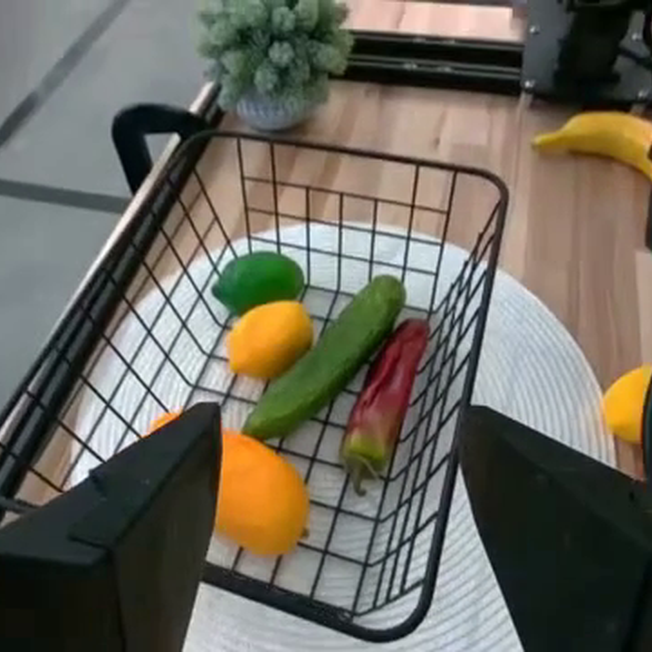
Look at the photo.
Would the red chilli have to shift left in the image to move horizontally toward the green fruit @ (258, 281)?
yes
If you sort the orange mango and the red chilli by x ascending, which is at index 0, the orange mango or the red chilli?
the orange mango
